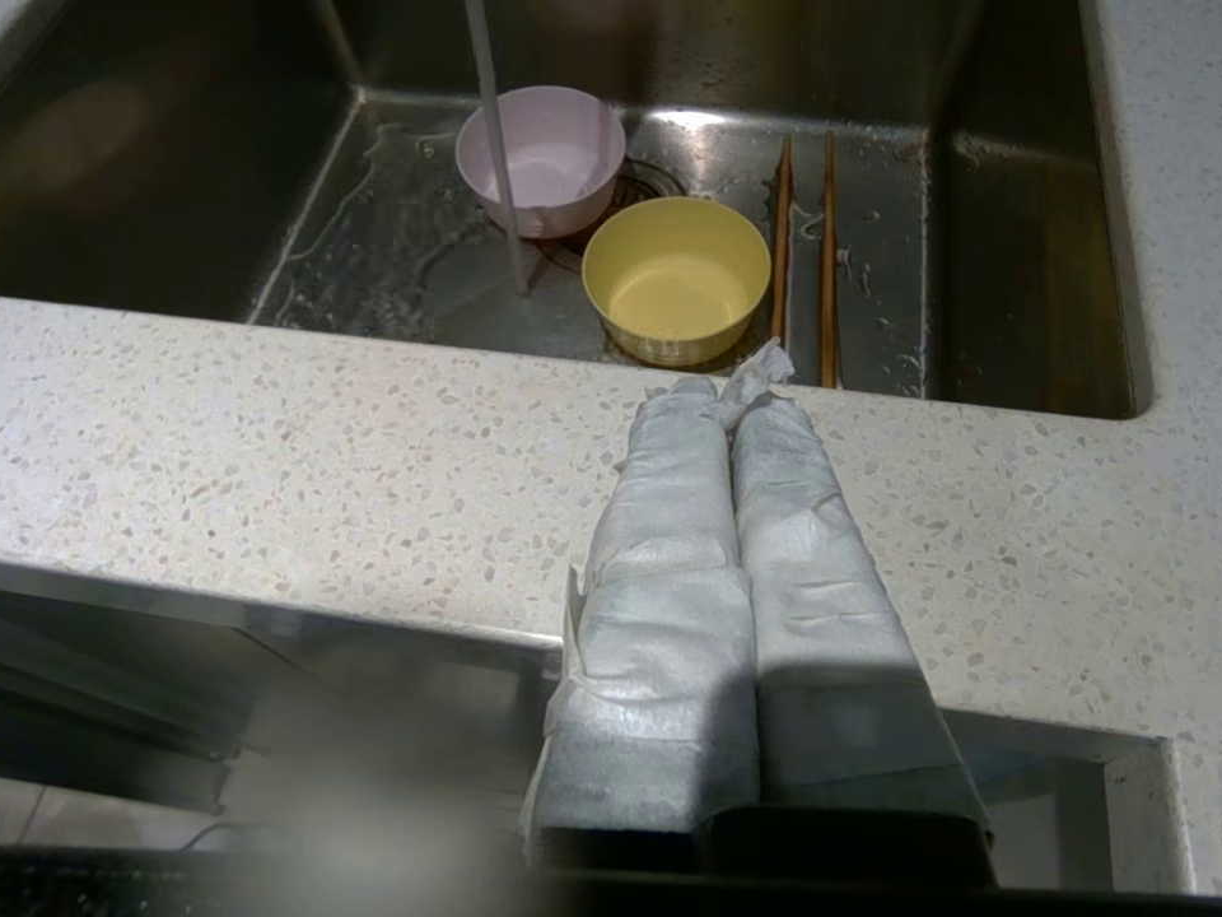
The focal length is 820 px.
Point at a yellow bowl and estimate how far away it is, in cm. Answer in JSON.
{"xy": [674, 263], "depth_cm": 57.9}
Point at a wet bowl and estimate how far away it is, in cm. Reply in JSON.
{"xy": [561, 125], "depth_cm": 64.1}
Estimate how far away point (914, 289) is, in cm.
55.7
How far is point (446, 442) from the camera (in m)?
0.273
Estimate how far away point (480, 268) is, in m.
0.620
